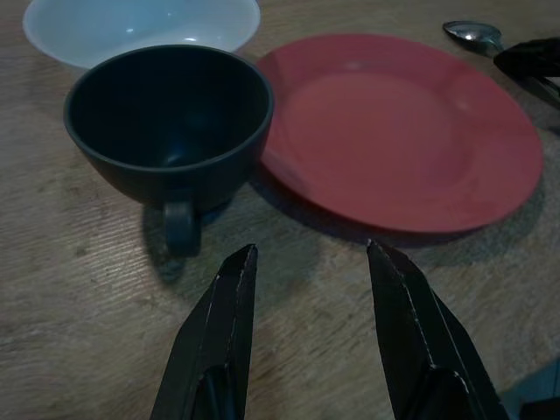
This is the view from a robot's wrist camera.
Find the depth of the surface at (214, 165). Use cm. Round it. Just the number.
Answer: 15
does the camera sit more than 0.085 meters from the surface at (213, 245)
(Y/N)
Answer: Y
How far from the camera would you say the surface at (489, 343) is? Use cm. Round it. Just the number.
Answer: 17
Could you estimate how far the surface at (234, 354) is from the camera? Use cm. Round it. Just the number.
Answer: 7
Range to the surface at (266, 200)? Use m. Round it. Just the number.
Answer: 0.22
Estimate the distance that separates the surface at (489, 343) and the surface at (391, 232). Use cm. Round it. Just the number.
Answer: 7
